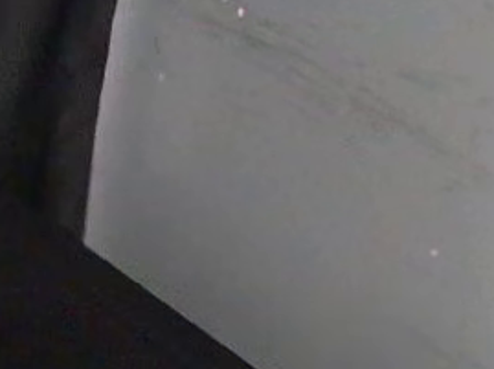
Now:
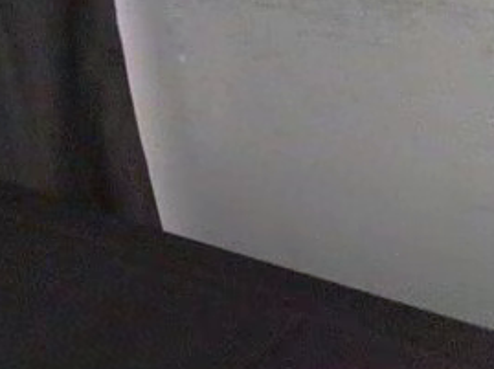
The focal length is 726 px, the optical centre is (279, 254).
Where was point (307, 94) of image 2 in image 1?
[270, 159]
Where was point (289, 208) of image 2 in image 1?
[215, 253]
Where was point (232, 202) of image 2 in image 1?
[160, 227]
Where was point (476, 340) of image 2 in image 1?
out of view
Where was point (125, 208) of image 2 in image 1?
[57, 202]
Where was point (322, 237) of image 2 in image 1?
[237, 291]
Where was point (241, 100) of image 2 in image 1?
[204, 139]
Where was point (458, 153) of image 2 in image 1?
[389, 264]
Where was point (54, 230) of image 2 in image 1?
out of view
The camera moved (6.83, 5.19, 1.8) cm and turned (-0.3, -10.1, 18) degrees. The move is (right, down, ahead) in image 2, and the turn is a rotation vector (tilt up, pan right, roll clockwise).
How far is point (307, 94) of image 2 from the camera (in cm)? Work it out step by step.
In image 1: (270, 159)
Lens distortion: small
Without the rotation = (270, 159) rotated by (0.3, 10.1, -18) degrees = (367, 142)
Disparity in x = 367 - 307 = 60 px
Pixels from centre = 367 - 279 = 88 px
Depth = (focal length * move right - pixels from centre * move ahead) / disparity = (726 * 6.83 - 88 * 1.8) / 60 = (4958.58 - 158.4) / 60 = 4800.18 / 60 = 80.0 cm
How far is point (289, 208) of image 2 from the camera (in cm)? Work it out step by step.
In image 1: (215, 253)
Lens distortion: small
Without the rotation = (215, 253) rotated by (0.3, 10.1, -18) degrees = (343, 249)
Disparity in x = 343 - 289 = 54 px
Pixels from centre = 343 - 279 = 64 px
Depth = (focal length * move right - pixels from centre * move ahead) / disparity = (726 * 6.83 - 64 * 1.8) / 54 = (4958.58 - 115.2) / 54 = 4843.38 / 54 = 89.7 cm
